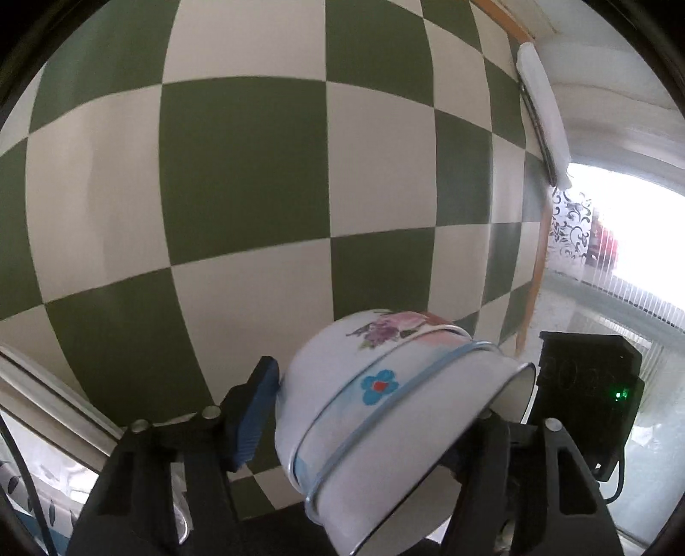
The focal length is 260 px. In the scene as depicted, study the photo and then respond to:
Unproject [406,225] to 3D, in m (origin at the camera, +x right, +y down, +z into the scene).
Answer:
(0.035, -0.038, 0.148)

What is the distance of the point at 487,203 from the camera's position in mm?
185

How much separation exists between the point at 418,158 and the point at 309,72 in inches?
3.07

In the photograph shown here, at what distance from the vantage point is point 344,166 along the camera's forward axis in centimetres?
11.6

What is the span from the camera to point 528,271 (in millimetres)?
278

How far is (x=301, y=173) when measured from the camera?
0.107 m

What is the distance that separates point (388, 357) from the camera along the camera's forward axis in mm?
84

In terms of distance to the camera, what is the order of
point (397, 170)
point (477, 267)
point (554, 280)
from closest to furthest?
point (397, 170) → point (477, 267) → point (554, 280)

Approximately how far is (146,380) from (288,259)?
95 millimetres

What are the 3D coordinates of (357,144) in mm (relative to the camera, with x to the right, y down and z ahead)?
(5, -71, 115)

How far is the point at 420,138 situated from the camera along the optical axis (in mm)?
132

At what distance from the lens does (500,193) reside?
0.191 metres

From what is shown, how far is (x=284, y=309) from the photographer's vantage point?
12.6 cm

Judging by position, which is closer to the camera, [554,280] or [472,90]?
[472,90]

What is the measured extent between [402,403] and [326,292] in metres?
0.077

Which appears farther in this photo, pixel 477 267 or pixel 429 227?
pixel 477 267

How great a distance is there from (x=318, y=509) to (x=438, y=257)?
0.160 meters

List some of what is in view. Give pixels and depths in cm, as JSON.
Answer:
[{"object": "plate", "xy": [397, 430], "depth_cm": 6.5}, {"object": "checkered tablecloth", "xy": [240, 179], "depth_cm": 9.5}]
